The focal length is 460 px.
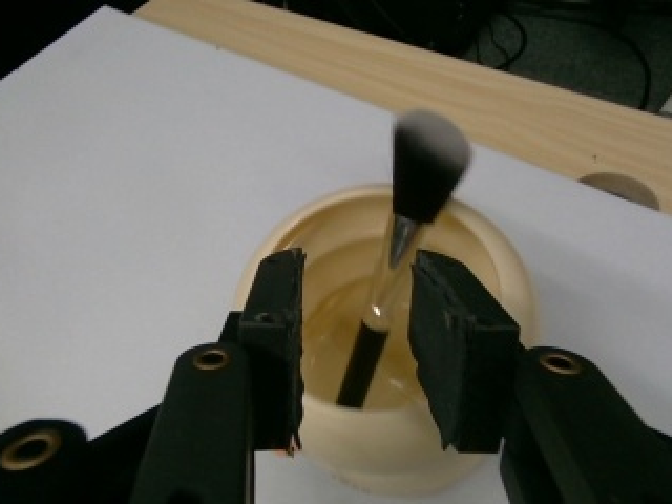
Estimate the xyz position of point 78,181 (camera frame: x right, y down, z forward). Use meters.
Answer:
(-0.205, -0.056, 0.353)

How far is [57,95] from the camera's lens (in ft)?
1.398

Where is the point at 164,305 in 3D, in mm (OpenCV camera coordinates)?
(-105, 33, 274)

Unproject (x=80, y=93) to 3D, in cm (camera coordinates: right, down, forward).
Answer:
(-24.3, -15.1, 42.0)

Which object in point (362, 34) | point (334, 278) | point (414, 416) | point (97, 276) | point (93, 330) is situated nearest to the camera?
point (414, 416)

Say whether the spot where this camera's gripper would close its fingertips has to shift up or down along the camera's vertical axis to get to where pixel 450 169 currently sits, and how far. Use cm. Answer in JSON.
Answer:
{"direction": "up", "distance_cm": 3.2}

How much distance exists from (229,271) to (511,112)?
0.232 metres

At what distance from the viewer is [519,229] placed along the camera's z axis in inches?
10.27

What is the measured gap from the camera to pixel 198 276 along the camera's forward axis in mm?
281

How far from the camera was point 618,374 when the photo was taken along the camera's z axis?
21.1 centimetres

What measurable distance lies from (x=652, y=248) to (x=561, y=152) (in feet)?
0.316

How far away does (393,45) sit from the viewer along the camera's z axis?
40.7 cm

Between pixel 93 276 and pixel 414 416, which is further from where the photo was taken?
pixel 93 276

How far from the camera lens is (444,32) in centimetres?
129.1

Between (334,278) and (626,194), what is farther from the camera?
(626,194)

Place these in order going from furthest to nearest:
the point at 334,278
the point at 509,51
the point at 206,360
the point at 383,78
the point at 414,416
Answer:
the point at 509,51 > the point at 383,78 > the point at 334,278 > the point at 414,416 > the point at 206,360

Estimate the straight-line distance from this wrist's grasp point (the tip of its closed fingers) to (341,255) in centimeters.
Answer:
8.0

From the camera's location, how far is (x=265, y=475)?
0.212m

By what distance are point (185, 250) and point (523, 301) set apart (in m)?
0.219

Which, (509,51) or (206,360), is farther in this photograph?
(509,51)

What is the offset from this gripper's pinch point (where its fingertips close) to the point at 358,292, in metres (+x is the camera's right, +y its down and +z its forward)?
(0.007, 0.012, 0.094)

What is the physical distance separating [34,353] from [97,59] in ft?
1.041

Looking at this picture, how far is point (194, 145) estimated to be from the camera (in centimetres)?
35.0

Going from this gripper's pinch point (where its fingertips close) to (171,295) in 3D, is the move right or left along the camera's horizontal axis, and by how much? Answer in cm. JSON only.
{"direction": "left", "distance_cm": 10.5}

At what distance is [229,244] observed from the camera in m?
0.290

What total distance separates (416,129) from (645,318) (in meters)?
0.161

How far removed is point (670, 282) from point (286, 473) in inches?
8.16
